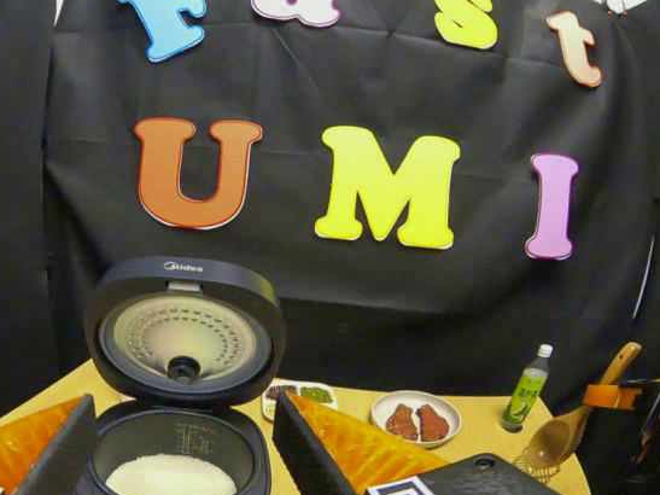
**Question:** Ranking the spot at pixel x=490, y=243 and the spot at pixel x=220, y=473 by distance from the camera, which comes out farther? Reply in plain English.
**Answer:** Of the spot at pixel x=490, y=243 and the spot at pixel x=220, y=473, the one farther from the camera is the spot at pixel x=490, y=243.

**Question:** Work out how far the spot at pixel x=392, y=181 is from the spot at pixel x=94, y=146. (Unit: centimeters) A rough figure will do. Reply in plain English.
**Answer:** The distance separating the spot at pixel x=392, y=181 and the spot at pixel x=94, y=146 is roughly 73 cm.

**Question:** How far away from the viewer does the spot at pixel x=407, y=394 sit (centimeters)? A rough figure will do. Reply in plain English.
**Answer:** The picture puts the spot at pixel x=407, y=394 at a depth of 75 cm.

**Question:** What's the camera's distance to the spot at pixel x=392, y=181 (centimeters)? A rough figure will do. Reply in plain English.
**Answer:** The spot at pixel x=392, y=181 lies at roughly 88 cm from the camera.

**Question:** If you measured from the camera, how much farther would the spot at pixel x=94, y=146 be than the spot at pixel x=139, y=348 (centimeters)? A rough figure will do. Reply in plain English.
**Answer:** Measured from the camera, the spot at pixel x=94, y=146 sits behind the spot at pixel x=139, y=348 by 40 cm.

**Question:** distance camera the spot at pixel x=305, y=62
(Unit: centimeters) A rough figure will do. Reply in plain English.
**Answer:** In this image, the depth of the spot at pixel x=305, y=62 is roughly 81 cm.

